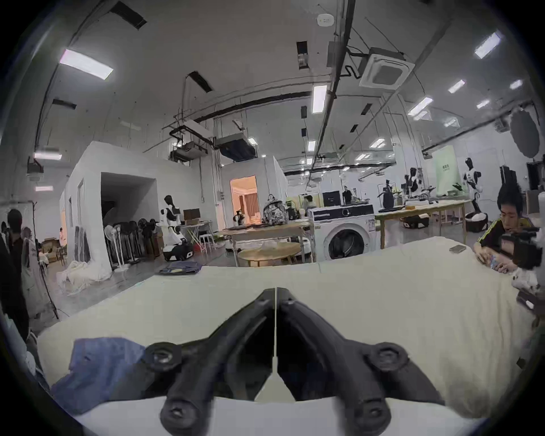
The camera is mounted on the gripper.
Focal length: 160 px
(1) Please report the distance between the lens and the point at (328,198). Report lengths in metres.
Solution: Around 7.973 metres.
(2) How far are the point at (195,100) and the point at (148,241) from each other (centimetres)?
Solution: 503.1 centimetres
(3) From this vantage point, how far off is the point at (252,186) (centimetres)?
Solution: It's roughly 693.6 centimetres from the lens.
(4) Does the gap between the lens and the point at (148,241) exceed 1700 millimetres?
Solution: Yes.
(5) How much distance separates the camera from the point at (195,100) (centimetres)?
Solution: The camera is 439.3 centimetres from the point at (195,100).
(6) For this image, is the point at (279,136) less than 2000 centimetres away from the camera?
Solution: Yes.
